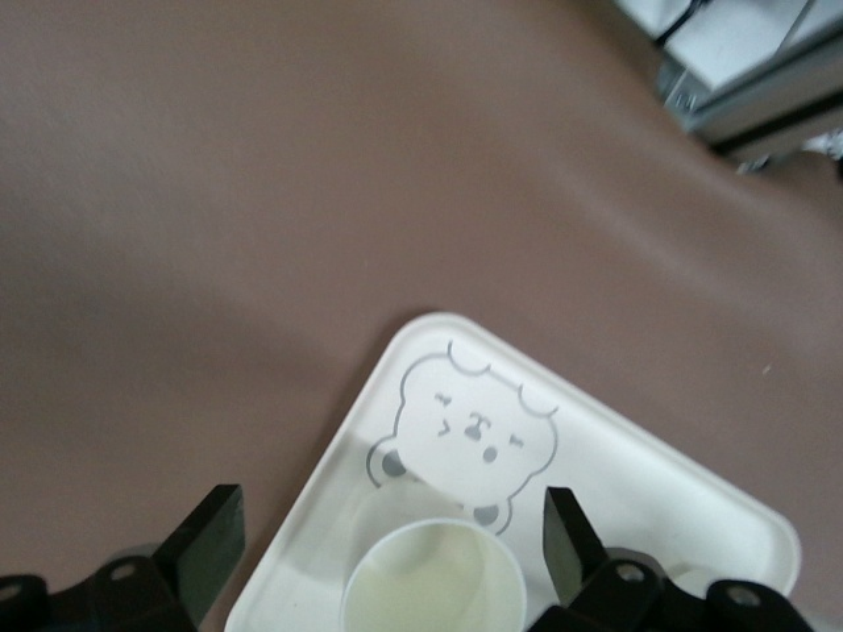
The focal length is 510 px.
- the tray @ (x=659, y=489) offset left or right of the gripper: Right: 15.4 cm
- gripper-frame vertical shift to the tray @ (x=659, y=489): Down: 5.4 cm
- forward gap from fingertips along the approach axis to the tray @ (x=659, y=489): 14.4 cm
